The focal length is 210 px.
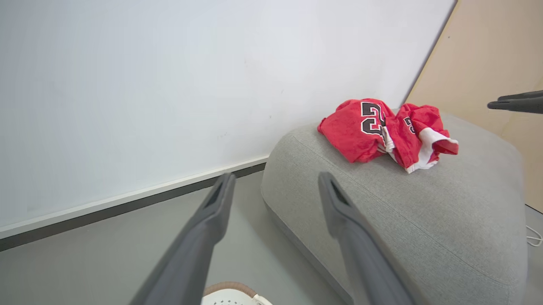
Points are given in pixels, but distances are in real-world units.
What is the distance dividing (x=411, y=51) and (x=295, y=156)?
120.8 cm

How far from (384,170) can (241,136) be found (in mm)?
478

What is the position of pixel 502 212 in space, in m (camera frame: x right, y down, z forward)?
(0.449, 0.098, 0.378)

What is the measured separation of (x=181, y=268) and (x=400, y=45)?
55.09 inches

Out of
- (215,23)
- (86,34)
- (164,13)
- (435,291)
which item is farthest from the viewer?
(215,23)

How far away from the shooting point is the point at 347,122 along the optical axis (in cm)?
44.5

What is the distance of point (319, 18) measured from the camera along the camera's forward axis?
2.166ft

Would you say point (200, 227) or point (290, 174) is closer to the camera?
point (200, 227)

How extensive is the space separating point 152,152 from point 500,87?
168.4 centimetres

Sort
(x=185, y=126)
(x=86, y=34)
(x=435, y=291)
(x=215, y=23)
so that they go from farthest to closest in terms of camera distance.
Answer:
(x=185, y=126)
(x=215, y=23)
(x=86, y=34)
(x=435, y=291)

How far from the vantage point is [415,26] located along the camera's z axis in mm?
1053

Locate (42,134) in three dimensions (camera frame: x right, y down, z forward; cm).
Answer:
(-46.5, -5.7, 39.5)

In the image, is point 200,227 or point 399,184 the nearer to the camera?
point 200,227

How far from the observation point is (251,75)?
0.625 metres

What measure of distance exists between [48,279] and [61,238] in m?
0.111

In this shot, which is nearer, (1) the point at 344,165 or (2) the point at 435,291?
(2) the point at 435,291

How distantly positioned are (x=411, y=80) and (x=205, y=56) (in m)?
1.493

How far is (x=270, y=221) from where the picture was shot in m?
0.704

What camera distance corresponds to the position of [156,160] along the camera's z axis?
586 mm

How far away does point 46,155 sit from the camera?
418 mm

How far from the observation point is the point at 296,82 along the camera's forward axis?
760 millimetres

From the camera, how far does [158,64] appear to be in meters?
0.461

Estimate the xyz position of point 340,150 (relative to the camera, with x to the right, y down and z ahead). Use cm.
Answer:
(14.8, -2.5, 44.2)
